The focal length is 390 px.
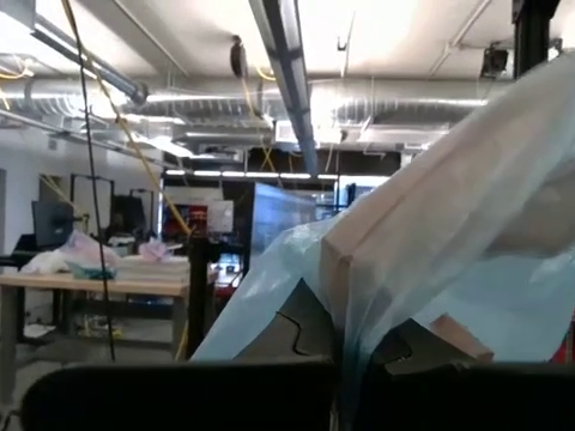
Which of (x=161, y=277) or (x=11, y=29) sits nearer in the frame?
(x=161, y=277)

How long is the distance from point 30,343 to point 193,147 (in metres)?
3.064

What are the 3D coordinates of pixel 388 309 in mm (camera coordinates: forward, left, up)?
(76, -20, -19)

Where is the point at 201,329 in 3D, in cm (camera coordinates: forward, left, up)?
(107.3, 23.6, -31.6)

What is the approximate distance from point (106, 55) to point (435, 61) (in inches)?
127.25

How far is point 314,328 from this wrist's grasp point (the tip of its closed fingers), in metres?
0.041

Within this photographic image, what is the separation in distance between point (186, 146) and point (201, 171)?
1.257 feet

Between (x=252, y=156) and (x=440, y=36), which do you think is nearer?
(x=440, y=36)

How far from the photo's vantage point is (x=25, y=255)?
319.4cm

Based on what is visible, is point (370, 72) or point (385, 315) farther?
point (370, 72)

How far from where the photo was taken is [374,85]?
13.133 ft

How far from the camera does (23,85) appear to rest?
408.3 centimetres

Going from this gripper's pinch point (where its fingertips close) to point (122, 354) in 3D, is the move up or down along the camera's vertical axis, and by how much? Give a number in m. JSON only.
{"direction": "down", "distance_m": 1.040}

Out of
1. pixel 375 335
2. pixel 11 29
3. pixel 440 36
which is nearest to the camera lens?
pixel 375 335

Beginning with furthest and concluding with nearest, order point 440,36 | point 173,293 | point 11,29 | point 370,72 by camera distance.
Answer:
point 370,72 > point 440,36 > point 11,29 > point 173,293

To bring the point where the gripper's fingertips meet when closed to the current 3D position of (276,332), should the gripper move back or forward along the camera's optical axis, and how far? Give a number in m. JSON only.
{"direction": "back", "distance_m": 0.042}

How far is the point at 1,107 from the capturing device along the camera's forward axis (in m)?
4.168

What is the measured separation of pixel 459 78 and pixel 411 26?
1.048m

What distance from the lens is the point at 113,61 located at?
3987 mm

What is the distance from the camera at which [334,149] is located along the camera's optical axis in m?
5.177

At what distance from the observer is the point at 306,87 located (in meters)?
2.727

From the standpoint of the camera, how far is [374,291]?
0.083m

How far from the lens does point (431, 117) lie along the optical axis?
161.38 inches

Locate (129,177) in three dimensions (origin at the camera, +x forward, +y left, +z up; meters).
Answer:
(5.398, 2.168, 0.518)

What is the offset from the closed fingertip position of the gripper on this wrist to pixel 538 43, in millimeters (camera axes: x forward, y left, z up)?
(409, -330, 256)

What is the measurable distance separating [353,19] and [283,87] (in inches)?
41.31

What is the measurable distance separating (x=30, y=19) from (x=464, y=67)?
370.8 centimetres
